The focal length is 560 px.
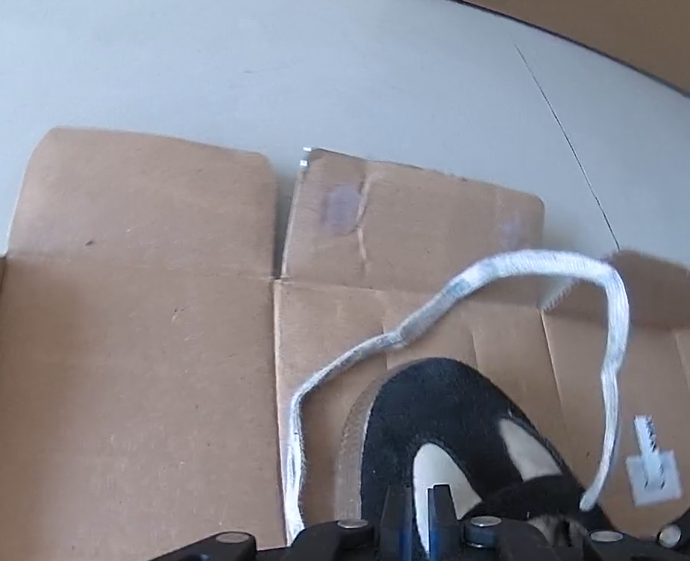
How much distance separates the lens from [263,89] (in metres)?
0.33

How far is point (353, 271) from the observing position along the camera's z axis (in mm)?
270

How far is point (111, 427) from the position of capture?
198 millimetres

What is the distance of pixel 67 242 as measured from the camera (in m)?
0.23

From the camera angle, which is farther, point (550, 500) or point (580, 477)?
point (580, 477)

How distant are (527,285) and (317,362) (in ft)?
0.44

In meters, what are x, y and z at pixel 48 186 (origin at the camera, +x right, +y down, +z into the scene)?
(-0.136, -0.047, 0.227)

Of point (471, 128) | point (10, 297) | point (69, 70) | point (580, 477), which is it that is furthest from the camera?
point (471, 128)

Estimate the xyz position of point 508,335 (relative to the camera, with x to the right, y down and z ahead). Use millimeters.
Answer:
(87, 29, 288)

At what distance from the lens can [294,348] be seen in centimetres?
24.2

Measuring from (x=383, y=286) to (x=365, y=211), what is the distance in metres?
0.04

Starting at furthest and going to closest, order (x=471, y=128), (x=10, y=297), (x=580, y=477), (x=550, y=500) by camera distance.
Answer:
1. (x=471, y=128)
2. (x=580, y=477)
3. (x=10, y=297)
4. (x=550, y=500)

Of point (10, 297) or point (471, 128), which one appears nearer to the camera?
point (10, 297)

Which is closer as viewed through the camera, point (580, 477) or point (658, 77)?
point (580, 477)

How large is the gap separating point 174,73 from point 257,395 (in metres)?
0.21

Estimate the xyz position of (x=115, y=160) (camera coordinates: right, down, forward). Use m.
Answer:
(-0.109, -0.059, 0.243)

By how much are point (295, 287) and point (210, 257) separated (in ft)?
0.14

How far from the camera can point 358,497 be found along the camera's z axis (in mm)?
182

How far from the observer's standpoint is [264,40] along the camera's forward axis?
0.36 m

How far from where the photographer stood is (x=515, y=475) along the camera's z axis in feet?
0.62

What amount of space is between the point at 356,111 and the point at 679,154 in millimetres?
388

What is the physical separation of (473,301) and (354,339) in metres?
0.07

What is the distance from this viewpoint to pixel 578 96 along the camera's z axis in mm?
477
